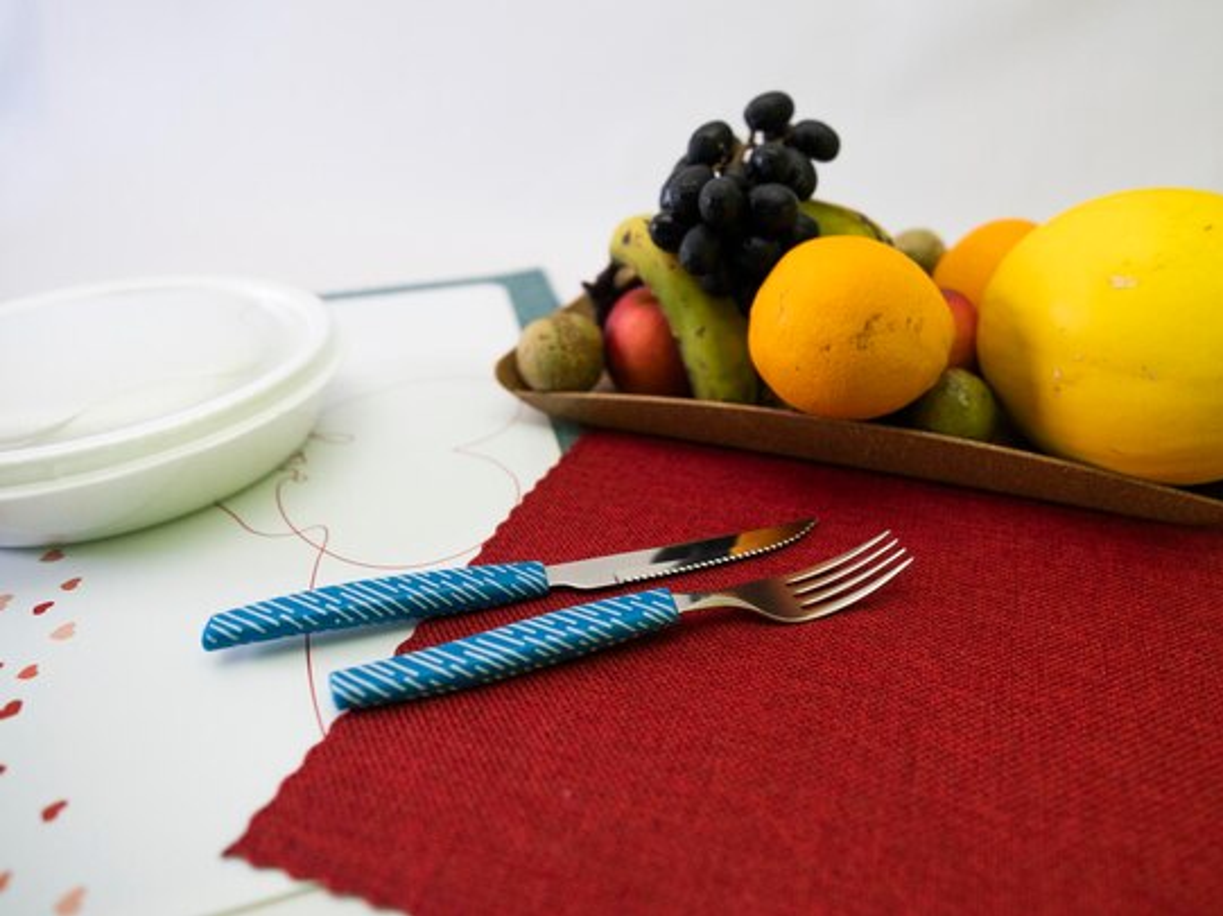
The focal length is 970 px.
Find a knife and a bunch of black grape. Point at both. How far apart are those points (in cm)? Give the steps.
Knife: at (473, 586), depth ≈ 34.6 cm
Bunch of black grape: at (742, 197), depth ≈ 42.1 cm
Difference across the image ≈ 18.8 cm
Depth difference = 42.1 - 34.6 = 7.5 cm
Distance = √(difference across the image² + depth difference²) = √(18.8² + 7.5²) = 20.2 cm
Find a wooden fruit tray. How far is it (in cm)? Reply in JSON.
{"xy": [916, 455], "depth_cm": 42.3}
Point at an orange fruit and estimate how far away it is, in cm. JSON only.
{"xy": [848, 329], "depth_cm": 37.7}
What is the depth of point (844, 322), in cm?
37.7
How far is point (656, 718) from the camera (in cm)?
31.4
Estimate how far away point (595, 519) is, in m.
0.414
